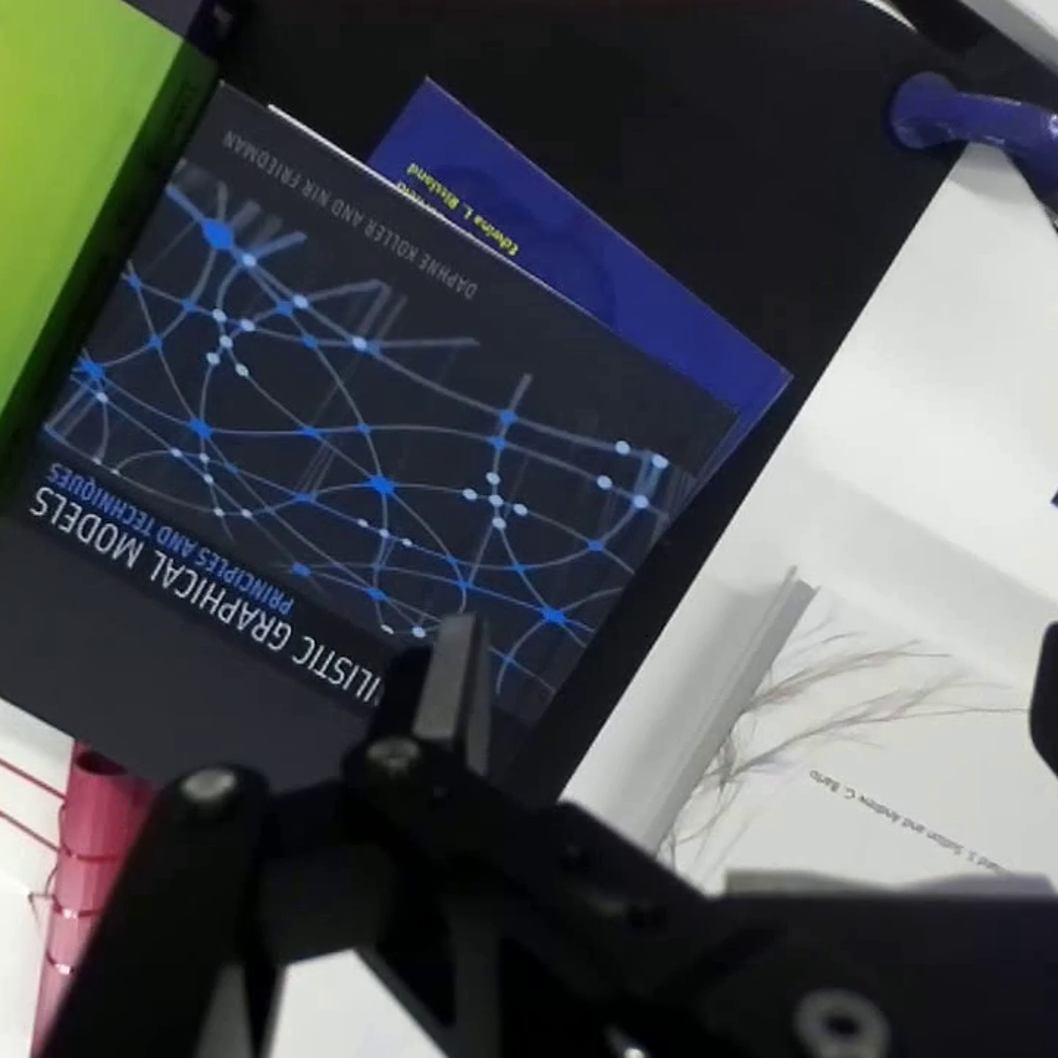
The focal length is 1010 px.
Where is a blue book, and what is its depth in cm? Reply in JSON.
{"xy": [604, 279], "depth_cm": 39.8}
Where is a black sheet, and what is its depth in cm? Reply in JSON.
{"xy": [779, 134], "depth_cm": 42.1}
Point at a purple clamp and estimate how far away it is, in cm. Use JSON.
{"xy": [994, 125], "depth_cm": 39.9}
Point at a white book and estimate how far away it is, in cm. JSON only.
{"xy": [882, 778], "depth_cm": 44.3}
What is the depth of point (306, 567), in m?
0.37
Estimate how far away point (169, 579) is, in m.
0.37
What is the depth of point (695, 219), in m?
0.43
